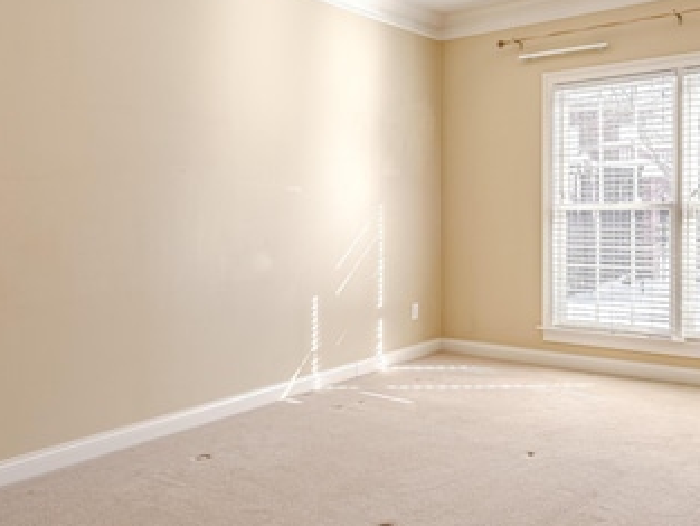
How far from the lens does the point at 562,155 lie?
504 cm

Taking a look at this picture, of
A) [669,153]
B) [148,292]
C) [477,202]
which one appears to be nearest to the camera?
[148,292]

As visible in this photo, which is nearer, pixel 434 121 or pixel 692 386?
pixel 692 386

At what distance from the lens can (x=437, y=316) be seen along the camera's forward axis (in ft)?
19.0

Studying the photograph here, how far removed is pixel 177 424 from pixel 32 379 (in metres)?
0.84

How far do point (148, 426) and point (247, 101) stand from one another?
185cm

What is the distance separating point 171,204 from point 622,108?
306 cm

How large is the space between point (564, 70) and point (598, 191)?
0.92m

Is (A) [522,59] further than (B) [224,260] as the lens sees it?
Yes

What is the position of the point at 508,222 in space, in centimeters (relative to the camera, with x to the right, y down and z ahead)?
(124, -32, 535)

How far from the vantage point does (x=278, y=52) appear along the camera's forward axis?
432cm

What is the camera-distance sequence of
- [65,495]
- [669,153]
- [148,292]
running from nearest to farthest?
[65,495] < [148,292] < [669,153]

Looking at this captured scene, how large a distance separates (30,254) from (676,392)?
3.74 meters

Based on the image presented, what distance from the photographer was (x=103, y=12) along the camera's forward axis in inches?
137

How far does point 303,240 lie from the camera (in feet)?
15.0

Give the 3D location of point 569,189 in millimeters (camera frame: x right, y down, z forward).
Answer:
(1624, -549, 5026)

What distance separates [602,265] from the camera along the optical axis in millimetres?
4892

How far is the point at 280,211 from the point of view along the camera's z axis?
441cm

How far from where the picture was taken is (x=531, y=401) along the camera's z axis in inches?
169

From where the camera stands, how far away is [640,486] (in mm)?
2974

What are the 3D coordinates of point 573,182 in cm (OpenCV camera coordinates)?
(165, -60, 500)

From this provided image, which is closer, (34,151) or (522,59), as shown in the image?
(34,151)

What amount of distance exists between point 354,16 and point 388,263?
5.89 feet
